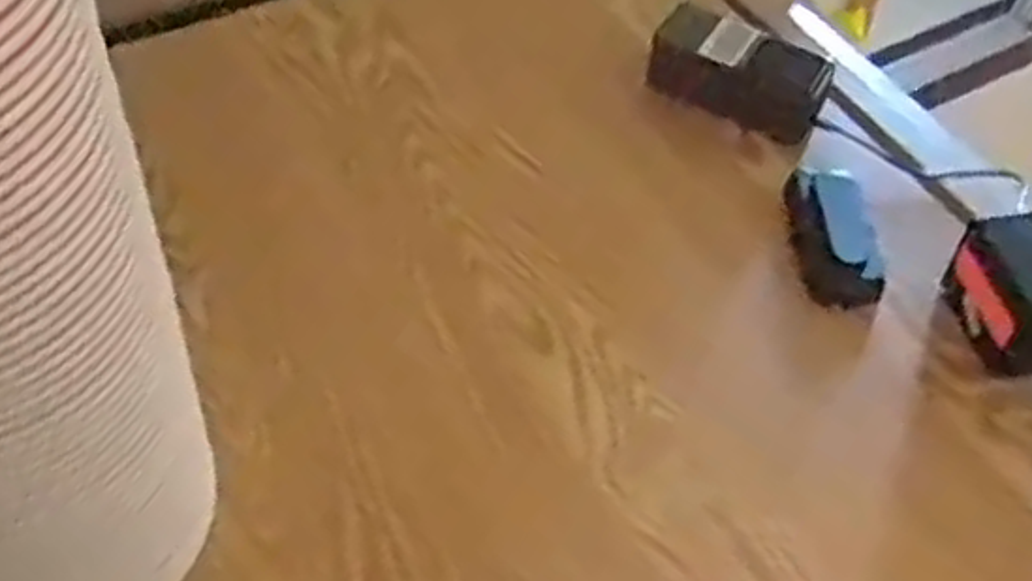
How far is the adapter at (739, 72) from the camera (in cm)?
86.7
